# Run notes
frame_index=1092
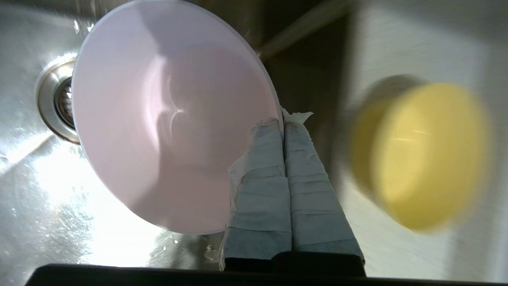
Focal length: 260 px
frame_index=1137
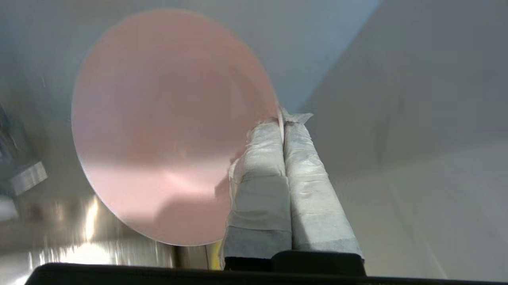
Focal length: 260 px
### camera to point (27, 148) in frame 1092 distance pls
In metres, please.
The distance between the lens and point (27, 148) in frame 1092 is 0.343 m.

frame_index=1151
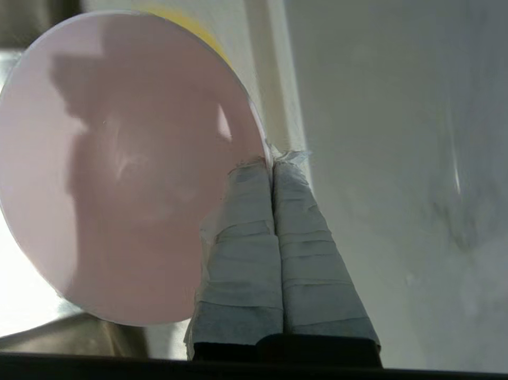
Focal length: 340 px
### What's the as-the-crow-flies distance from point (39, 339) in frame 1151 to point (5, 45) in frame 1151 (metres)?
Point (5, 45) in frame 1151 lies at a distance from point (39, 339) in frame 1151 of about 0.364 m.

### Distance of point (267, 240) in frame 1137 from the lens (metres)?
Point (267, 240) in frame 1137 lies at roughly 0.076 m from the camera.

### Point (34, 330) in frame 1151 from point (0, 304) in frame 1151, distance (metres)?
Point (34, 330) in frame 1151 and point (0, 304) in frame 1151 are 0.053 m apart.

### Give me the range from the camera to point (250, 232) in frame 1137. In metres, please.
The distance from the camera to point (250, 232) in frame 1137 is 0.077 m.

